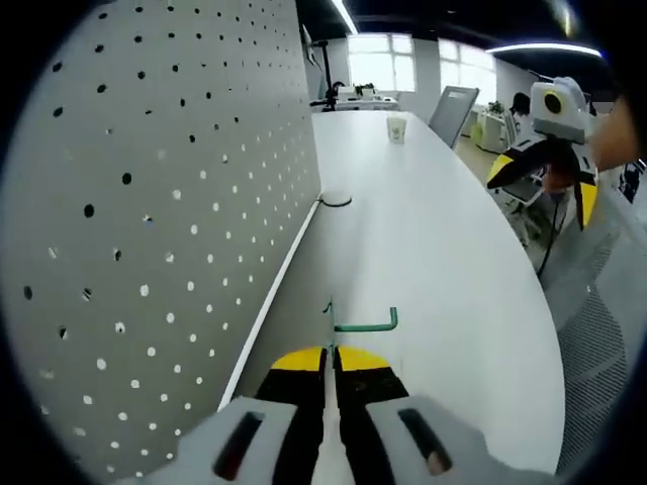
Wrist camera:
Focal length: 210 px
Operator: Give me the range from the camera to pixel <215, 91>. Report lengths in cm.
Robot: about 10.7cm
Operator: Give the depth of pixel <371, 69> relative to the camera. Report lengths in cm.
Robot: about 383.8cm
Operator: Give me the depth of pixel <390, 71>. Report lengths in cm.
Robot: about 381.6cm
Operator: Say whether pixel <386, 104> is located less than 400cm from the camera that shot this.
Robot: yes
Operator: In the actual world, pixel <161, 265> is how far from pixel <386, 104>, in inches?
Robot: about 138.1in
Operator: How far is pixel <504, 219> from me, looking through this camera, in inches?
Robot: about 11.3in
